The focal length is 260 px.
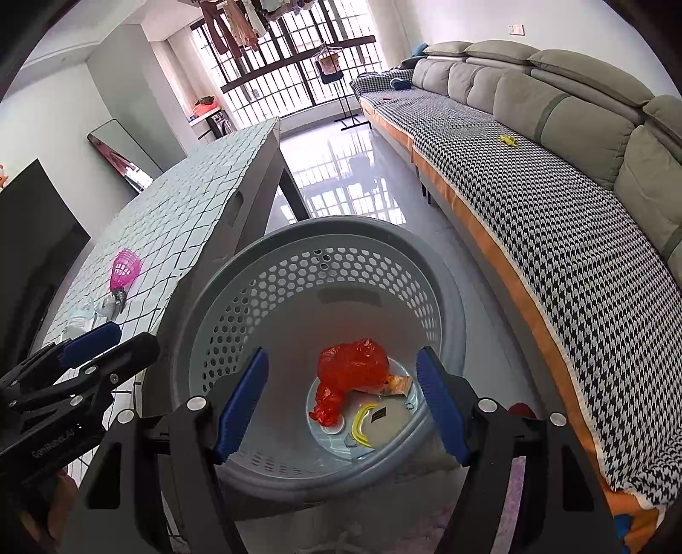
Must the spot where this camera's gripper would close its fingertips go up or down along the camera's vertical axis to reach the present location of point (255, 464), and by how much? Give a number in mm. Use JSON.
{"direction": "down", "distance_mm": 100}

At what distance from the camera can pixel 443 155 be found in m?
0.807

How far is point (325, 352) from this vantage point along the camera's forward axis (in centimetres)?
37.4

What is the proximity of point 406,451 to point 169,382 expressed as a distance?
0.202 meters

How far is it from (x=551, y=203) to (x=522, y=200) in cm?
9.7

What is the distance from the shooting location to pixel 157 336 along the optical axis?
188 millimetres

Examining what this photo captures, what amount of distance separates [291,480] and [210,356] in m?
0.176

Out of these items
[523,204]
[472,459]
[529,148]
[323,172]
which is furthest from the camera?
[323,172]

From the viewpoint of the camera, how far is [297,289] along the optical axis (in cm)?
33.5

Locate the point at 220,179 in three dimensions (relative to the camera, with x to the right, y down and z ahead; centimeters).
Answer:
(-23.1, -21.2, 42.9)

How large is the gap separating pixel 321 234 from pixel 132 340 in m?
0.215

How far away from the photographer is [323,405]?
0.375 meters

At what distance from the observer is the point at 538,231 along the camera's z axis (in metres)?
0.480

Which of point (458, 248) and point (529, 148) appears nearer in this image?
point (529, 148)

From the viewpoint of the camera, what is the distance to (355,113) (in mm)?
3081

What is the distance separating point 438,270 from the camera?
0.609 ft

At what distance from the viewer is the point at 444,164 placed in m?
0.795

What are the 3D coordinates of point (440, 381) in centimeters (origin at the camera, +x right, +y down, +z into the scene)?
(3.7, 3.4, 8.9)

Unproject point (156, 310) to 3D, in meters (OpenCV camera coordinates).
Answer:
(-0.196, 0.021, 0.226)

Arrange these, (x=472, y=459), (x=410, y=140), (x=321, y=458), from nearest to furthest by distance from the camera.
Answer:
(x=472, y=459)
(x=321, y=458)
(x=410, y=140)

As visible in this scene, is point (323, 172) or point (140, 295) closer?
point (140, 295)

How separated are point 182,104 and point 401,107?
8.869 ft

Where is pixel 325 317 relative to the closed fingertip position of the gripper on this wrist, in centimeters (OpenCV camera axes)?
(-2.4, 0.1, 23.7)

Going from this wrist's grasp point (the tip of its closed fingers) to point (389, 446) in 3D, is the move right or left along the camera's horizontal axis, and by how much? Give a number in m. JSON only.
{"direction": "right", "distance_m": 0.025}

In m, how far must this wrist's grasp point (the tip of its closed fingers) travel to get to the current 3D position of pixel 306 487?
0.079

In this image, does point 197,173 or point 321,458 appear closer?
point 321,458

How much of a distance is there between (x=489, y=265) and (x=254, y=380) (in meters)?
0.765
